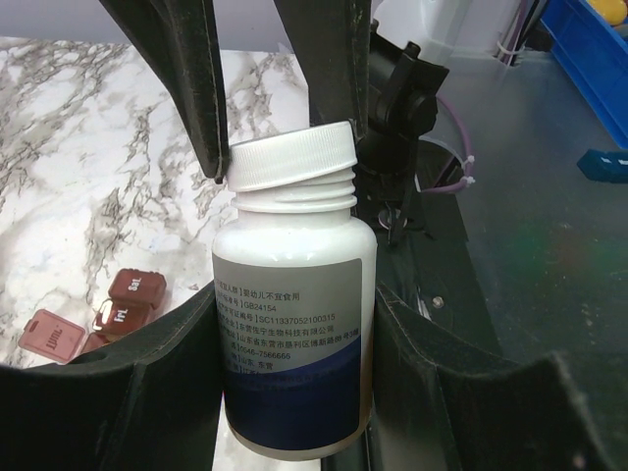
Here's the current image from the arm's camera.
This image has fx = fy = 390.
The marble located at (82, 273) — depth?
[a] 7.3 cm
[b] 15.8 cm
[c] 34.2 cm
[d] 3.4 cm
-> c
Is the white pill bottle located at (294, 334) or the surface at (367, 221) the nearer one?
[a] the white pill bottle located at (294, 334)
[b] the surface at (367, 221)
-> a
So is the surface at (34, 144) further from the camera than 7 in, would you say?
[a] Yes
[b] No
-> a
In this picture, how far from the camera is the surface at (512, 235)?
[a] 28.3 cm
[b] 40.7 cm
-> b
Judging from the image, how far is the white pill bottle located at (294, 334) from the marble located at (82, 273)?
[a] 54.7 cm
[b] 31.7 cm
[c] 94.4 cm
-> b
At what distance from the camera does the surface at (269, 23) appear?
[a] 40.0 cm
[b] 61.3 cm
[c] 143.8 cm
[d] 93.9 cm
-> b
